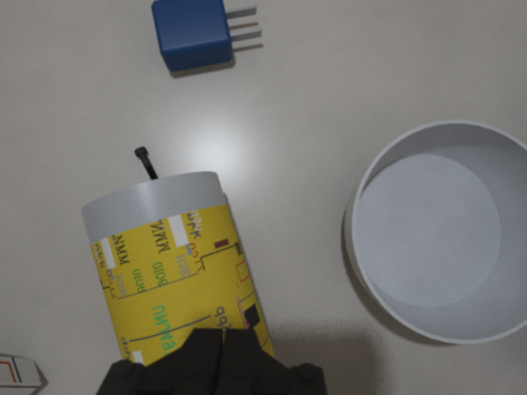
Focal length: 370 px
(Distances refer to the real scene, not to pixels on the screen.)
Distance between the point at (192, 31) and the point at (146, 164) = 70 millimetres
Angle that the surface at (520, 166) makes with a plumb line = 5 deg
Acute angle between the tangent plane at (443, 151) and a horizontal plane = 62 deg
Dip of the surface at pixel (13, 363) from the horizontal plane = 90 deg
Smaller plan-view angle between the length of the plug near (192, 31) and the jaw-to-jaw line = 13 deg
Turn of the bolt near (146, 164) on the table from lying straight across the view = 62 deg
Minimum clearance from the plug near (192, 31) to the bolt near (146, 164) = 43 millimetres
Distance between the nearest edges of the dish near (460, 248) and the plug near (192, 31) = 87 millimetres
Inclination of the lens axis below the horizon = 84 deg
